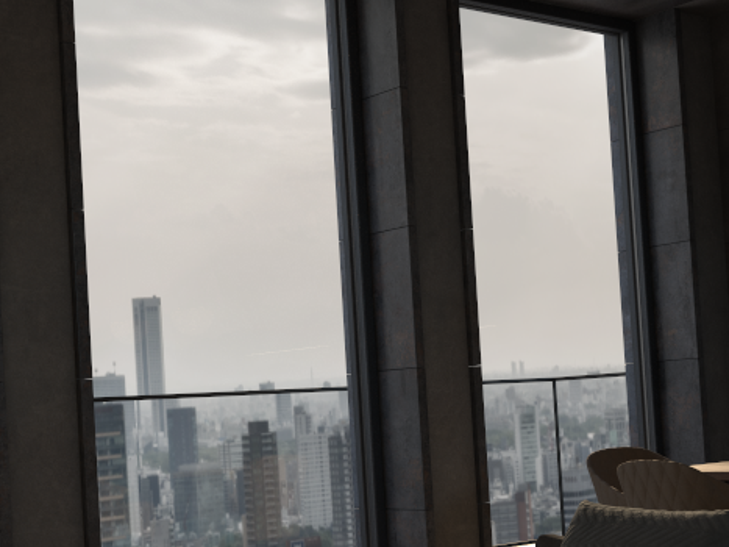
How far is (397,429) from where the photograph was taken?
232 inches

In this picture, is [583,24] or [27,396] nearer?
[27,396]

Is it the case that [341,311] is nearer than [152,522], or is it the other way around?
[152,522]

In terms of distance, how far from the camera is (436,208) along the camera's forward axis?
6.03 metres

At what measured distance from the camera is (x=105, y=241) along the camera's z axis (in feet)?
17.3

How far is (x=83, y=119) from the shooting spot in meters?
5.29

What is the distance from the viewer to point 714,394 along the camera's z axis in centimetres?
713

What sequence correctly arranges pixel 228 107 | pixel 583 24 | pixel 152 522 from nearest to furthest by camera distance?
1. pixel 152 522
2. pixel 228 107
3. pixel 583 24

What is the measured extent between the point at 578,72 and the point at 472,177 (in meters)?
0.99

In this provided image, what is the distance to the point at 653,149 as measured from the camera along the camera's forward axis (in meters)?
7.29

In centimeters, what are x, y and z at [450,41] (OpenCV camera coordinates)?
(38, -102, 619)

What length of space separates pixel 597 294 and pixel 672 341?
490mm

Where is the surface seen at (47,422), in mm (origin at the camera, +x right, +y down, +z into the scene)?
(-1100, 518, 4745)

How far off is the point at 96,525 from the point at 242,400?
998 mm

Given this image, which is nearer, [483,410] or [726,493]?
[726,493]

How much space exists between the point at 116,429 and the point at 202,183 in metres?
1.07

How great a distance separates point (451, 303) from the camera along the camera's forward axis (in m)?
6.03

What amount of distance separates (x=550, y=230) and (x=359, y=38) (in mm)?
1443

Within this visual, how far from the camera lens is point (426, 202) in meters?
6.00

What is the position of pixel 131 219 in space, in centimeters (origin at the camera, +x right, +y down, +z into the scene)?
(-90, -21, 537)

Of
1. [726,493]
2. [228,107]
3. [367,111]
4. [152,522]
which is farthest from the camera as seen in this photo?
[367,111]

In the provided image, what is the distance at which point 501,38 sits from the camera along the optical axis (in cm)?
681

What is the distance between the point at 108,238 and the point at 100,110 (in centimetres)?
50
